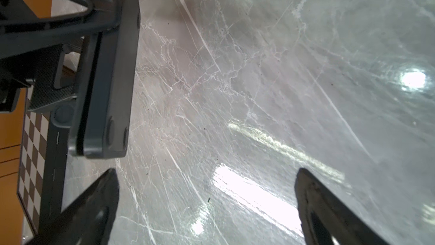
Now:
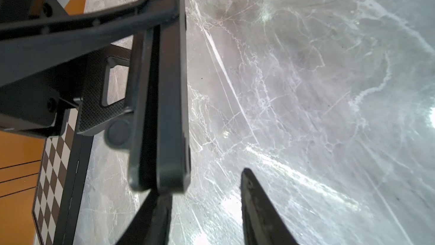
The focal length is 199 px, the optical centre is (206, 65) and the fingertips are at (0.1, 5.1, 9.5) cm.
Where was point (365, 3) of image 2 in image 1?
out of view
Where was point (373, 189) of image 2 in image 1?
[313, 81]
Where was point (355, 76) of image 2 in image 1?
out of view
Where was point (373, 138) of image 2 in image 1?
[312, 37]
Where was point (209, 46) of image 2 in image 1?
out of view
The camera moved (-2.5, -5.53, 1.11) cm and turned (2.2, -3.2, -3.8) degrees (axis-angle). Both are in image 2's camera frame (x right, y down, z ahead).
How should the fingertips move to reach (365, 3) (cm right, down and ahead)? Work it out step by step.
Match in image 1: out of view, so can't triangulate
Depth ≈ 14.8 cm
Right of the camera ≈ 11.9 cm
Down from the camera ≈ -4.3 cm
Offset = (right, down, depth) − fingertips = (11.9, -4.3, 14.8) − (0.1, 5.1, 9.5) = (11.8, -9.4, 5.3) cm
Would closing now pinch that exact spot? no
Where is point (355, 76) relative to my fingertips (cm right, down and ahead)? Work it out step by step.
Match in image 1: out of view, so can't triangulate
Depth ≈ 14.7 cm
Right of the camera = (x − centre x) × depth / focal length = (355 − 206) × 14.7 / 199 = 11.0 cm
Down from the camera = (y − centre y) × depth / focal length = (76 − 65) × 14.7 / 199 = 0.8 cm
Offset = (right, down, depth) − fingertips = (11.0, 0.8, 14.7) − (0.1, 5.1, 9.5) = (10.9, -4.3, 5.2) cm
Would closing now pinch that exact spot? no
